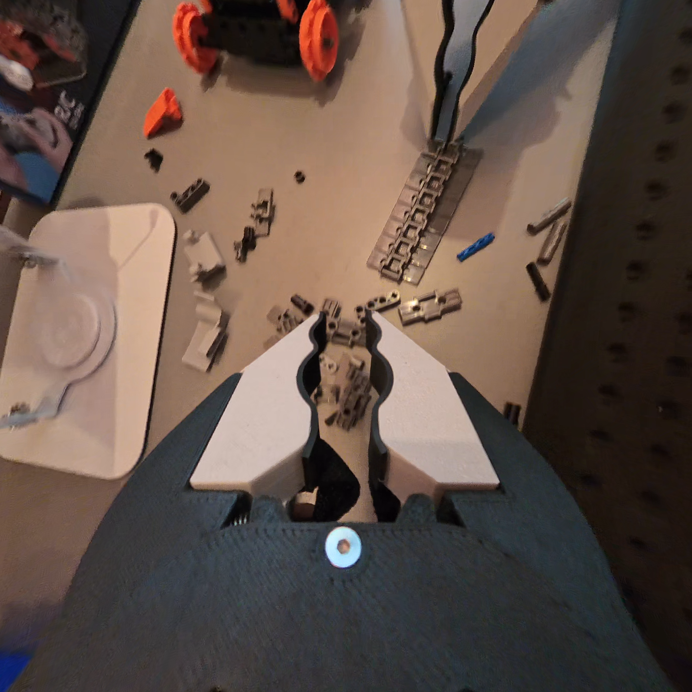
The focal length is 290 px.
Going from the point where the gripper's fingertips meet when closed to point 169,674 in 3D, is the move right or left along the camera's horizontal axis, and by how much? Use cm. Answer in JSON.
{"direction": "left", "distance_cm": 2.3}

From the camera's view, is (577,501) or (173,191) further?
(173,191)

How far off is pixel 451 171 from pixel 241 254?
0.520 feet

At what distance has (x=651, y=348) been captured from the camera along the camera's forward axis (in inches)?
5.52

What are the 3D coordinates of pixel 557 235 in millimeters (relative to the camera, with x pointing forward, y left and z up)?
(168, -122, 64)

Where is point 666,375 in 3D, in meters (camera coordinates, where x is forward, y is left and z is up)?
(0.137, -0.152, -0.014)

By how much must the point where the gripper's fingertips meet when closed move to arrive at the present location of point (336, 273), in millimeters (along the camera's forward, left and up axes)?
(54, 7, 36)

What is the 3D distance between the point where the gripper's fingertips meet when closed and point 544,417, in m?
0.118

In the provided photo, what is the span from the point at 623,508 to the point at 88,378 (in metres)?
0.361

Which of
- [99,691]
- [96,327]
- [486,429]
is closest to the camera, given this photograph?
[99,691]

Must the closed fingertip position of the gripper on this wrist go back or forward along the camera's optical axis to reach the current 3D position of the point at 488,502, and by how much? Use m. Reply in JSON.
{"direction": "back", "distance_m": 0.092}

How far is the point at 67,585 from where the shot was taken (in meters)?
0.224

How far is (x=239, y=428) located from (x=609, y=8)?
324mm

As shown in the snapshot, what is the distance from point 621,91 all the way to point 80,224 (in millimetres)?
411

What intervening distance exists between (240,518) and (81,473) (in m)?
0.265

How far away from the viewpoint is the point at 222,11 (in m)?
0.211

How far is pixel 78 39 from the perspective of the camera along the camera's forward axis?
258 millimetres

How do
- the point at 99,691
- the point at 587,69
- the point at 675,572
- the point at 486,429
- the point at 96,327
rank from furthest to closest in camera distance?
the point at 96,327 > the point at 587,69 > the point at 675,572 > the point at 486,429 > the point at 99,691

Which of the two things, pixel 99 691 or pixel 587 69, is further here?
pixel 587 69

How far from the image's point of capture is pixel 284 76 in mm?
237

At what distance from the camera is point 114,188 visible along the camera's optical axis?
0.266 m

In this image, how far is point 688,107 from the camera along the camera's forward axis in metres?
0.149

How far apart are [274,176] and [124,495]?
0.234 m

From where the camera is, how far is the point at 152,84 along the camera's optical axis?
27.1 centimetres

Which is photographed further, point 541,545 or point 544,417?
point 544,417

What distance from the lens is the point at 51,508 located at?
23.6cm

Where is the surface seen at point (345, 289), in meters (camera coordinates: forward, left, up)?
(0.202, 0.001, 0.040)
